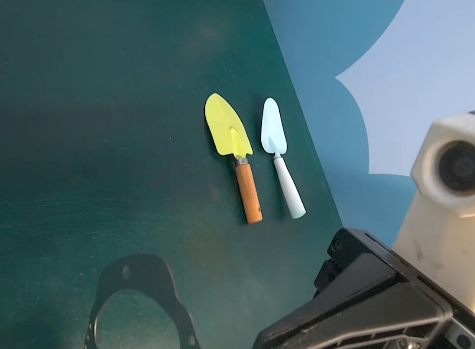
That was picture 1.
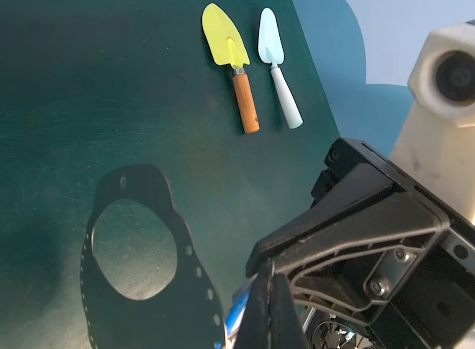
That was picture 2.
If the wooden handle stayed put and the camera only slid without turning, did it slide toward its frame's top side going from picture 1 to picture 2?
No
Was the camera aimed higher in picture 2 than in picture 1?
No
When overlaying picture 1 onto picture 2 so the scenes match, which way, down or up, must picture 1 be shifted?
Up
